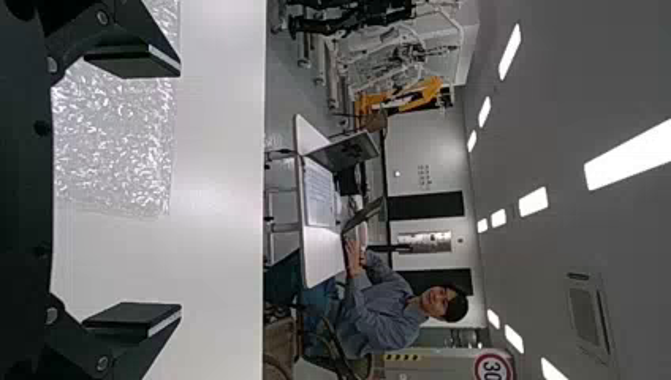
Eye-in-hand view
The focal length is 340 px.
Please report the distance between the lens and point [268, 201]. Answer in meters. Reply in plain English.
I'd say 2.31 m.
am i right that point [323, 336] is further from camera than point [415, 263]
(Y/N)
N
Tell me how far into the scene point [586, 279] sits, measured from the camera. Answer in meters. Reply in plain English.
It's about 3.22 m away.
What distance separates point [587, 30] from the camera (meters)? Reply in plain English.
3.09 m from the camera.
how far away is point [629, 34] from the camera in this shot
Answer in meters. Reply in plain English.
It's about 2.58 m away.
